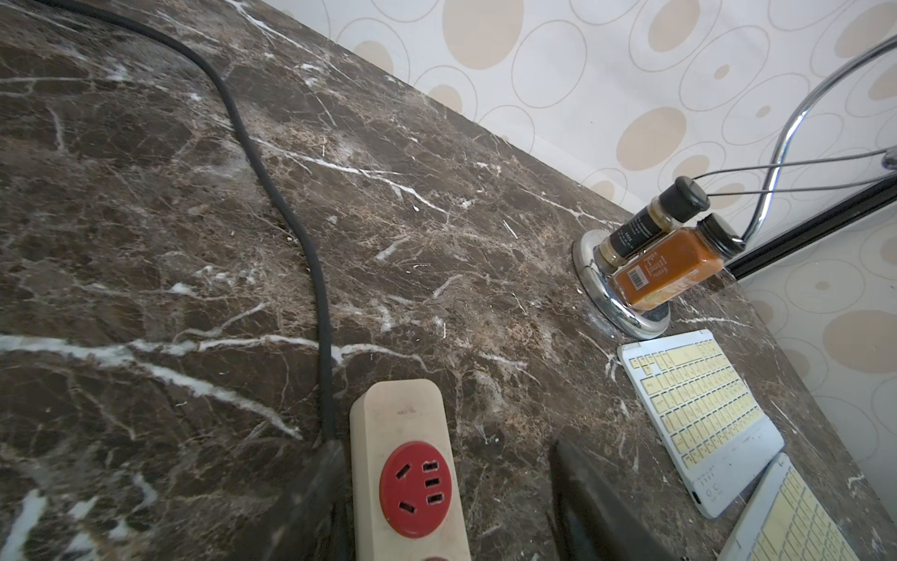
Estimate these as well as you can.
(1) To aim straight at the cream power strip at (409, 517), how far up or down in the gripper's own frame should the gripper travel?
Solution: Down by 2.6 in
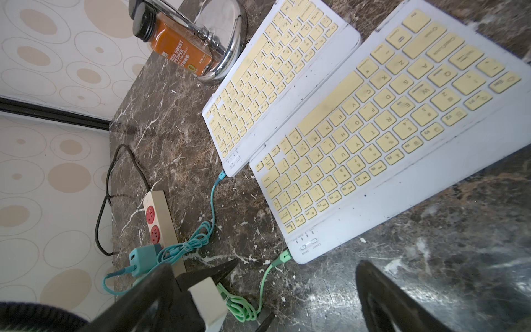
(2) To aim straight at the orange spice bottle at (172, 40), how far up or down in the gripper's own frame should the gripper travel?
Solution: Up by 4.7 in
